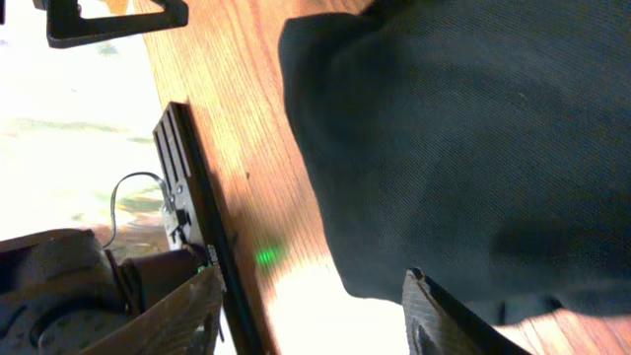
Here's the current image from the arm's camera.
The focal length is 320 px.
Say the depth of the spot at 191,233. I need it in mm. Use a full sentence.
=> The camera sees the spot at 191,233 at a depth of 315 mm.
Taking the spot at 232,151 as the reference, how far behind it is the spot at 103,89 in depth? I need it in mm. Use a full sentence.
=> Behind the spot at 232,151, at a greater camera distance, sits the spot at 103,89, by 481 mm.
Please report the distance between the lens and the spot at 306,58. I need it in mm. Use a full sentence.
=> From where the picture was taken, the spot at 306,58 is about 210 mm away.
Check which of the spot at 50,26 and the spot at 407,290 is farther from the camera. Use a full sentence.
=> Between the spot at 50,26 and the spot at 407,290, the more distant from the lens is the spot at 50,26.
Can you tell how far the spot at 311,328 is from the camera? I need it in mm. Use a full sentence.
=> The depth at the spot at 311,328 is 245 mm.
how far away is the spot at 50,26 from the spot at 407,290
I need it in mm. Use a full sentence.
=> The straight-line distance between the spot at 407,290 and the spot at 50,26 is 221 mm.
